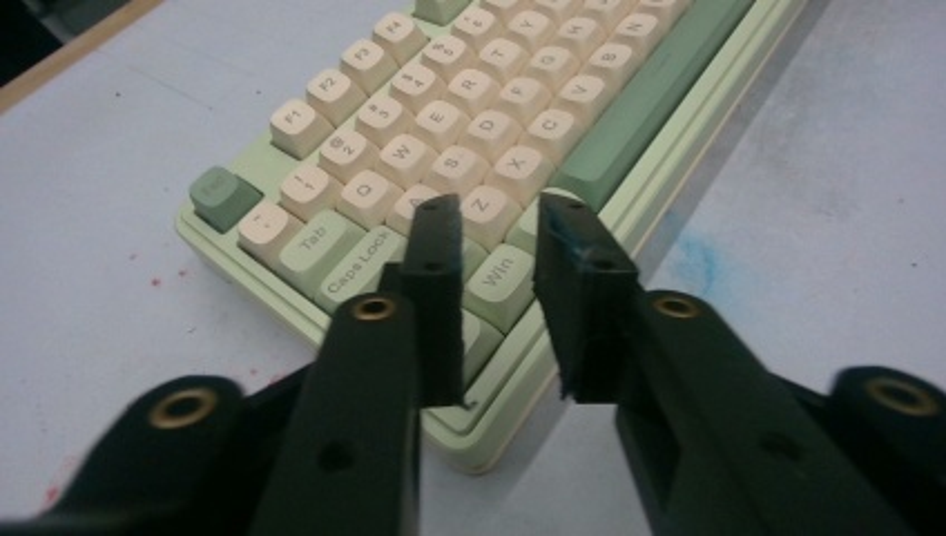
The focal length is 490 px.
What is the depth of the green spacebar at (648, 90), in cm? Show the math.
True span ≈ 1.7 cm
Endpoints: (632, 78), (673, 109)
Apparent span = √((673 − 632)² + (109 − 78)²) = 51 px
Distance from the camera = focal length × true span / apparent span = 490 × 1.7 / 51 = 16.3 cm
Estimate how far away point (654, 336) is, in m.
0.072
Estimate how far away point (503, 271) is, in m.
0.134
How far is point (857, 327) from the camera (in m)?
0.133
